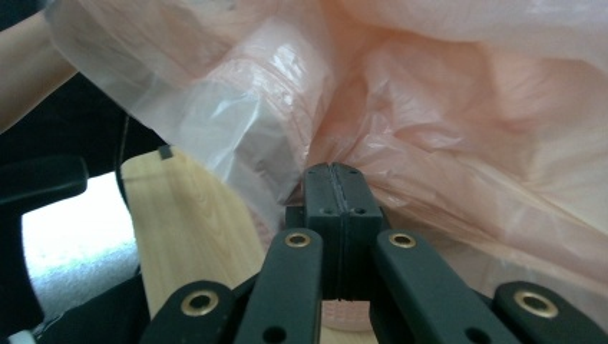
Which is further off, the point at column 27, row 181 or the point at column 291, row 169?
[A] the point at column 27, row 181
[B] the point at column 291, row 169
[A] the point at column 27, row 181
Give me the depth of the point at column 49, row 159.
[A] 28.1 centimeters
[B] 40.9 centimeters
[B] 40.9 centimeters
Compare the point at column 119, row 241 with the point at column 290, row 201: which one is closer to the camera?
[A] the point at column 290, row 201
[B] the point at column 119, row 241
[A] the point at column 290, row 201
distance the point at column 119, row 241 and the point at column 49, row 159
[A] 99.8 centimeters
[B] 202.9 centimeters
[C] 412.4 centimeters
[A] 99.8 centimeters
